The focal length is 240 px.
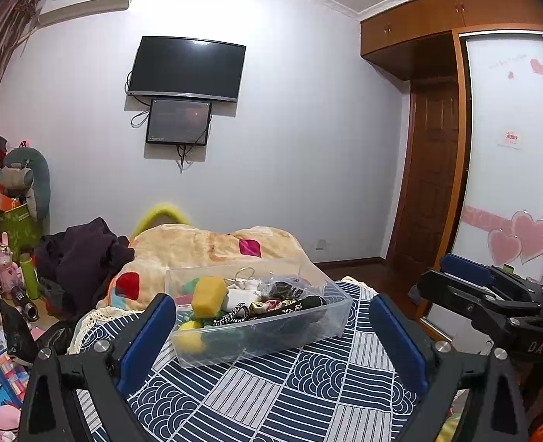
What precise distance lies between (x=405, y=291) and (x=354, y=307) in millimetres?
1833

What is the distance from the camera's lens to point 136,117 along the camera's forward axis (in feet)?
4.091

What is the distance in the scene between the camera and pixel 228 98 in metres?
1.381

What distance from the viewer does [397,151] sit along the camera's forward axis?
2.148 meters

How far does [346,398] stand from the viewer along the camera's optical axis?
221 mm

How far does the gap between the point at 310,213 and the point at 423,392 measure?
6.224ft

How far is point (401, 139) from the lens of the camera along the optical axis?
212.0 cm

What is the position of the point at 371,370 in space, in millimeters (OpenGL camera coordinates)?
(142, -210, -264)

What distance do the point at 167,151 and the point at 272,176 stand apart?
768 millimetres

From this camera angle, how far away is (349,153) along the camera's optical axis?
1.917 metres

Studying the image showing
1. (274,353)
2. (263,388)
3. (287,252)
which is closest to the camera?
(263,388)

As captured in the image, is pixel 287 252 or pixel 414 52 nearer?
pixel 287 252

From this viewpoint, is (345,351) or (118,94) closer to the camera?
(345,351)

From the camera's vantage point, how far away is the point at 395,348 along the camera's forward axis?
81 mm

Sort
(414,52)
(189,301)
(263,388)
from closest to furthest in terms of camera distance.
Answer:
(263,388) → (189,301) → (414,52)

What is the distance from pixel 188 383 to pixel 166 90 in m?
1.514

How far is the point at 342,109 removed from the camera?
1786 mm

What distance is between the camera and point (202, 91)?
130.2 cm

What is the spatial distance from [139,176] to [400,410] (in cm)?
163.7

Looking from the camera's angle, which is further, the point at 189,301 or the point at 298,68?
the point at 298,68

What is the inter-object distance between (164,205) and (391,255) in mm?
2189

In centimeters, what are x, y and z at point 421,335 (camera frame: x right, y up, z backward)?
(6.0, -4.5, -7.3)

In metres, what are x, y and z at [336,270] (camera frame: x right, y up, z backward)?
(0.608, -0.462, -2.141)
